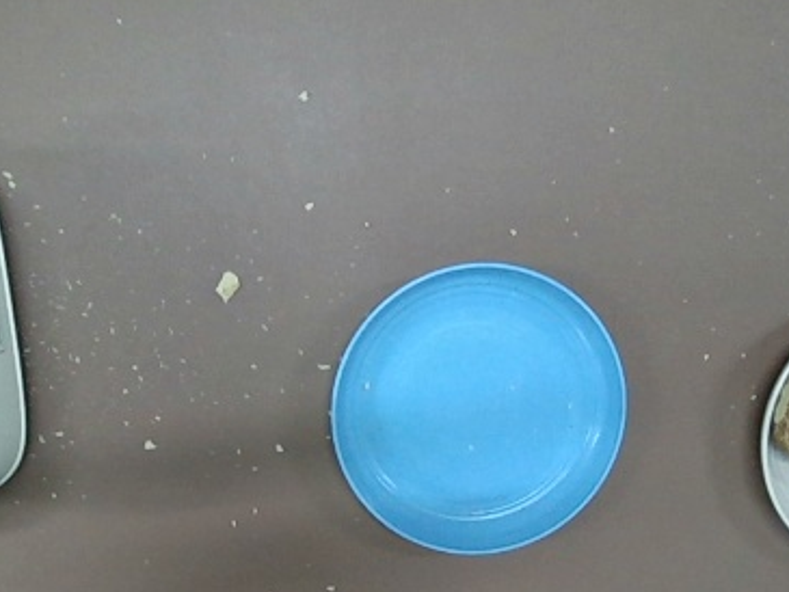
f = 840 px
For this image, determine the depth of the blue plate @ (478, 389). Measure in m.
Close to 0.579 meters.

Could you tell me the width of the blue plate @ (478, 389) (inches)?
About 7.9 inches across.

